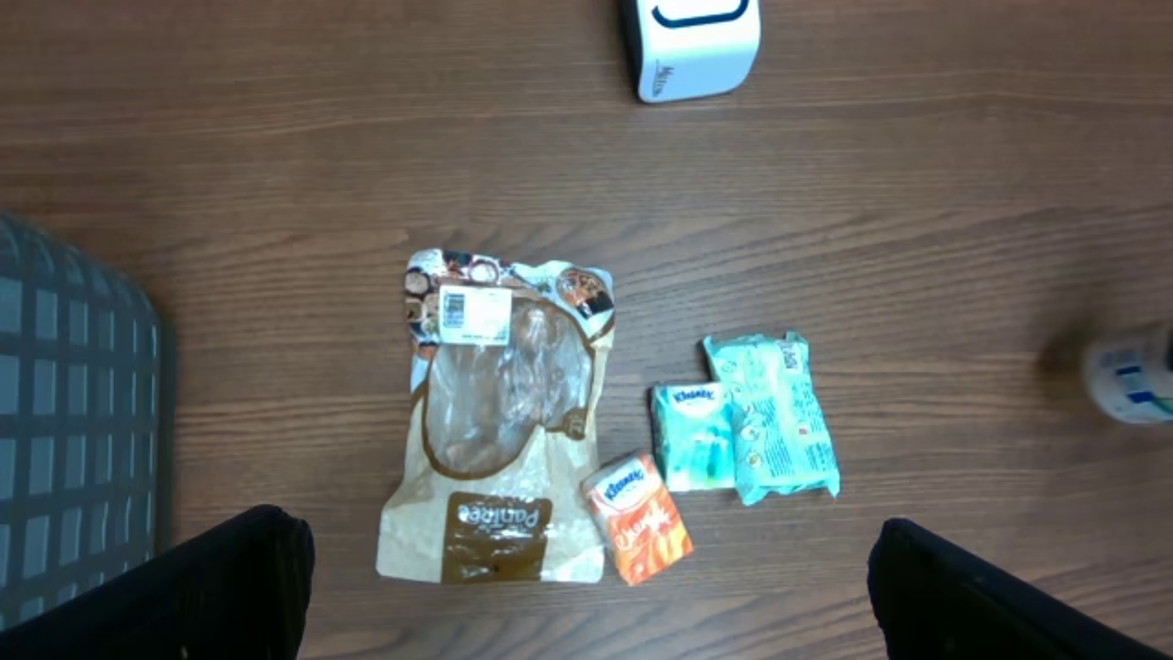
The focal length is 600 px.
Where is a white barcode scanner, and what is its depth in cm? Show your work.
Location: (693, 37)
Opposite edges: (629, 51), (756, 51)
Size in the image = 756 - 629 = 127 px
True size ≈ 9.3 cm
Depth = focal length · true size / size in the image = 600 · 9.3 / 127 = 43.9 cm
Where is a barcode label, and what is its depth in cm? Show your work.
Location: (473, 305)
Opposite edges: (441, 314), (510, 317)
Size in the image = √((510 - 441)² + (317 - 314)²) = 69 px
True size ≈ 4.7 cm
Depth = focal length · true size / size in the image = 600 · 4.7 / 69 = 40.9 cm
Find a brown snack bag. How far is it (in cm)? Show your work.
Location: (486, 521)
Opposite edges: (488, 579), (520, 264)
Size in the image = √((520 - 488)² + (579 - 264)²) = 317 px
True size ≈ 21.9 cm
Depth = focal length · true size / size in the image = 600 · 21.9 / 317 = 41.5 cm
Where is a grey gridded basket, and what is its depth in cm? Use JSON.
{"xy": [83, 332], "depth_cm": 31.0}
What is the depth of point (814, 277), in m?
0.467
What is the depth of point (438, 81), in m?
0.466
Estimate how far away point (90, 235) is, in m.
0.430
